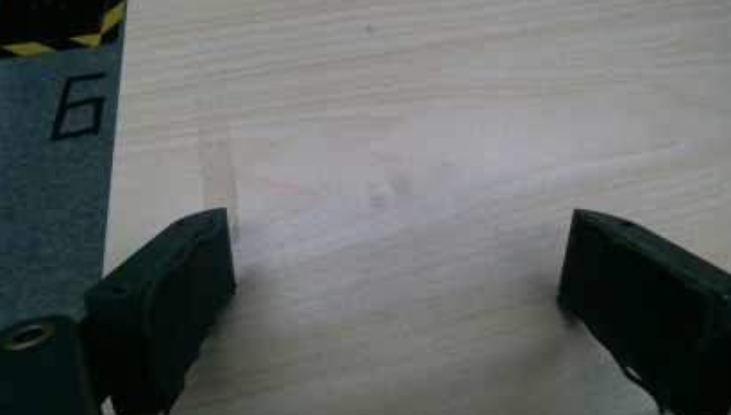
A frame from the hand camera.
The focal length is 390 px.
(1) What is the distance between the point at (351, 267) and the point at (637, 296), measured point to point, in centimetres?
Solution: 6.2 centimetres
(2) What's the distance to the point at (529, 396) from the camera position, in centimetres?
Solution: 8.7 centimetres
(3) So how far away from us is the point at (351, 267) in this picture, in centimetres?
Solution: 10.2 centimetres
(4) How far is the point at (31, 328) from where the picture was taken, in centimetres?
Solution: 5.7 centimetres
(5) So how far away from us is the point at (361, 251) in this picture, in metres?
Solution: 0.104 metres
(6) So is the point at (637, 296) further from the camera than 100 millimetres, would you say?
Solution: No
